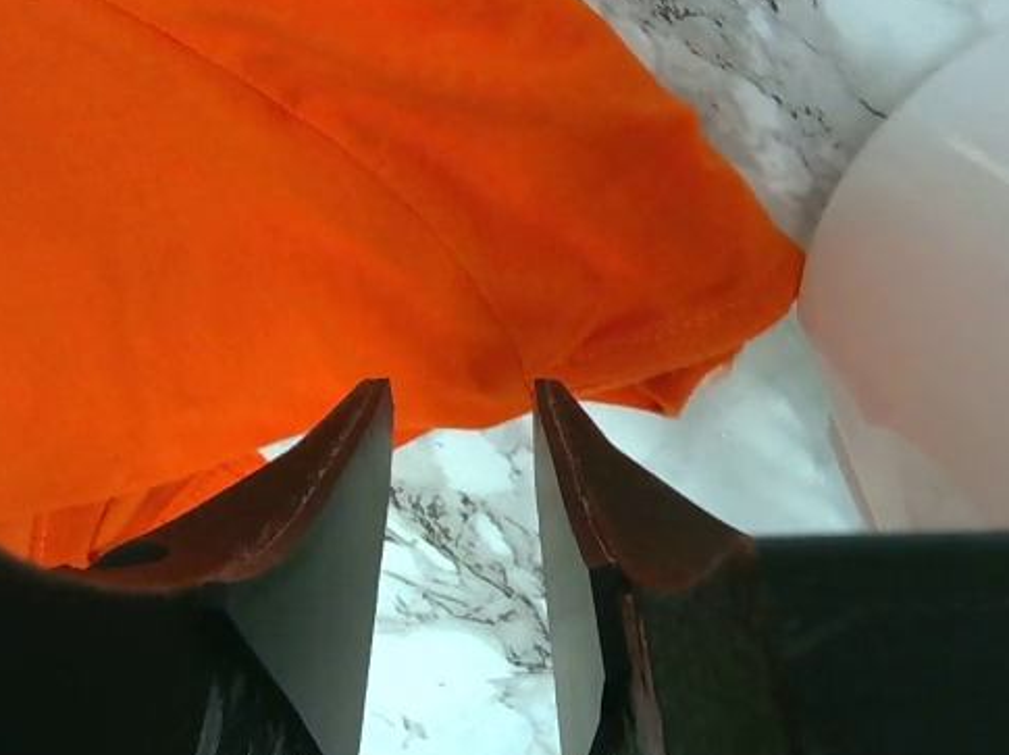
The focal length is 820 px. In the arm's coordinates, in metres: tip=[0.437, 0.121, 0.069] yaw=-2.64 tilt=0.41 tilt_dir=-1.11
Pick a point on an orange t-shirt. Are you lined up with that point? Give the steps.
Orange t-shirt: pixel (223, 125)
Spot straight below the gripper: (463, 316)
Offset right in the picture ≈ -0.048 m
Offset up in the picture ≈ 0.041 m
Picture right, in the arm's axes = (cos(yaw), sin(yaw)) = (cos(-2.64), sin(-2.64)) = (-0.877, -0.481)
Picture up, in the arm's axes = (-sin(yaw), cos(yaw)) = (0.481, -0.877)
Move = offset right · picture right + offset up · picture up = -0.048 · (-0.877, -0.481) + 0.041 · (0.481, -0.877) = (0.062, -0.013) m
New position = tip + move = (0.437, 0.121) + (0.062, -0.013) = (0.499, 0.108) m
Length of the move = √(0.062² + (-0.013)²) = 0.063 m
Lined up (within 0.02 m)? 0.063 ≥ 0.02, so no
